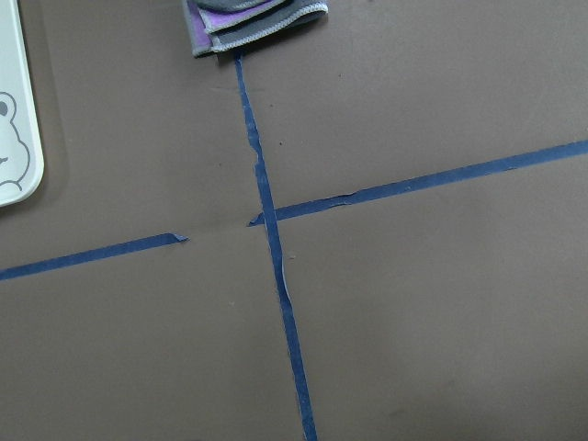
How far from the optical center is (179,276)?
36.5 cm

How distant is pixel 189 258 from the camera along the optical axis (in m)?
0.364

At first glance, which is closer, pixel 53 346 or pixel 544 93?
pixel 544 93

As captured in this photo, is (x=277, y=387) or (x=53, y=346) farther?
(x=53, y=346)

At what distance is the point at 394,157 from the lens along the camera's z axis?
0.340 m

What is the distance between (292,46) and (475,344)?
0.281m

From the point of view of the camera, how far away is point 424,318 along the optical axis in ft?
1.082

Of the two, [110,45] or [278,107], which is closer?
[278,107]

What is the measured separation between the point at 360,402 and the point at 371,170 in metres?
0.184

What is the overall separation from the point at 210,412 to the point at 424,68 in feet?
1.086

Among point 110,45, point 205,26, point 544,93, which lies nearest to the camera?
point 544,93

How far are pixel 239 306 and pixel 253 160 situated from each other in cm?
12.3

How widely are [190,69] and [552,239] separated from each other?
325 mm

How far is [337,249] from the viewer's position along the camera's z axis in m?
0.344

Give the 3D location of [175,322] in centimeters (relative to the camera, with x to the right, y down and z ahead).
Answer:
(-10.2, 8.9, 36.3)

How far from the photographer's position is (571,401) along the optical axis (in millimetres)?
309

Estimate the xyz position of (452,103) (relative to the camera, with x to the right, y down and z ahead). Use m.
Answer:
(0.124, -0.091, 0.335)

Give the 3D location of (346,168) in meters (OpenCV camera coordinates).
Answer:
(0.042, -0.041, 0.346)

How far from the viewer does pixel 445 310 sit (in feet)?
1.075

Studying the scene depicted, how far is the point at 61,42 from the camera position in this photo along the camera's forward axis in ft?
1.303

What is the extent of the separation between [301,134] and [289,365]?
19.0 centimetres

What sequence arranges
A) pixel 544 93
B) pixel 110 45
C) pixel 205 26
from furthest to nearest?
pixel 110 45 → pixel 205 26 → pixel 544 93

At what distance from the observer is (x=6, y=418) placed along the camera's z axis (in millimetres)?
385
